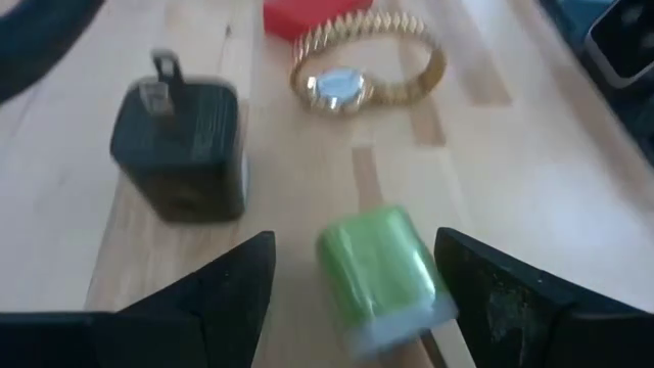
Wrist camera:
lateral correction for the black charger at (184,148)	Left
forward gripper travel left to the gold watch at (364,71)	8.1 centimeters
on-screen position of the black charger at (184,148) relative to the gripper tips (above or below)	Above
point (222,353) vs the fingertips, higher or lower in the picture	Lower
